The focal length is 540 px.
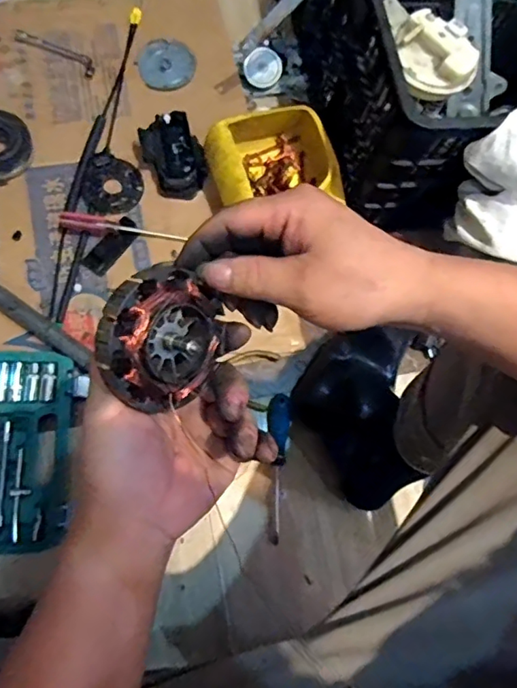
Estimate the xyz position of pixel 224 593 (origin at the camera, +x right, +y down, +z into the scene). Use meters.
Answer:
(-0.045, 0.327, 0.719)

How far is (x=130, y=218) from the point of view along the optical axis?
0.83m

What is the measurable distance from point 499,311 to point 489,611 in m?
0.22

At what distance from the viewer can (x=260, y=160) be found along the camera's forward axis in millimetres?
879

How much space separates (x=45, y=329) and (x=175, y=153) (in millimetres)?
322

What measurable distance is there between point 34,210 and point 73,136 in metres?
0.14

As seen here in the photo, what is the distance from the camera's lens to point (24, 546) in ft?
2.26

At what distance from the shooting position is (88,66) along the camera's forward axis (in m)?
0.90

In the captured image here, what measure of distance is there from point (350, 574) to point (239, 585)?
5.80 inches

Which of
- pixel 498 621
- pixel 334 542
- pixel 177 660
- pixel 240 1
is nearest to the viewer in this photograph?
pixel 498 621

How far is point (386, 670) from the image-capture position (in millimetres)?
374

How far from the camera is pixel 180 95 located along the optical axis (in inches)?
36.07

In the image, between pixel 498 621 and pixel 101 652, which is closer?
pixel 101 652

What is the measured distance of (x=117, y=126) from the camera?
2.876 ft

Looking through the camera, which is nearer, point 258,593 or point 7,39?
point 258,593

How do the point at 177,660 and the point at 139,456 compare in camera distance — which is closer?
the point at 139,456

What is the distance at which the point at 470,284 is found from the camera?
0.952 feet

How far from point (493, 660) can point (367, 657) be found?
3.27 inches

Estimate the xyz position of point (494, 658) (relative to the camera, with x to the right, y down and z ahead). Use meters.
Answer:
(0.158, 0.211, 0.372)

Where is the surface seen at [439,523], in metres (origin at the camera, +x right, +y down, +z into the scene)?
(0.130, 0.129, 0.397)

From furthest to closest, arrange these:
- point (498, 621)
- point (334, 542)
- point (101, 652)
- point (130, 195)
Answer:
point (130, 195) > point (334, 542) > point (498, 621) > point (101, 652)

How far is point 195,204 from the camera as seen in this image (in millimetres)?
850

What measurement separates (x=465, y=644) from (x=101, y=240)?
67.3 centimetres
